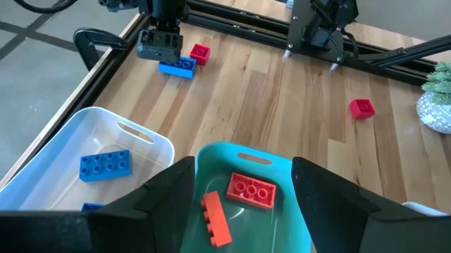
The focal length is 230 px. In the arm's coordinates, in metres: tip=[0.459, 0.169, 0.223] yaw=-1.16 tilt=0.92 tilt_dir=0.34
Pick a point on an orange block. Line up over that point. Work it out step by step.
Orange block: pixel (216, 218)
Going straight down, the gripper lands at: (221, 232)
Error right in the picture ≈ -0.005 m
Error up in the picture ≈ 0.015 m
Picture right, in the arm's axes = (cos(yaw), sin(yaw)) = (cos(-1.16), sin(-1.16)) = (0.399, -0.917)
Picture up, in the arm's axes = (-sin(yaw), cos(yaw)) = (0.917, 0.399)
Move = error right * picture right + error up * picture up = -0.005 * (0.399, -0.917) + 0.015 * (0.917, 0.399) = (0.012, 0.011) m
New position = tip + move = (0.459, 0.169) + (0.012, 0.011) = (0.471, 0.180) m
Distance to move = sqrt(0.012^2 + 0.011^2) = 0.016 m
Lined up already (within 0.02 m)? 0.016 < 0.02, so yes
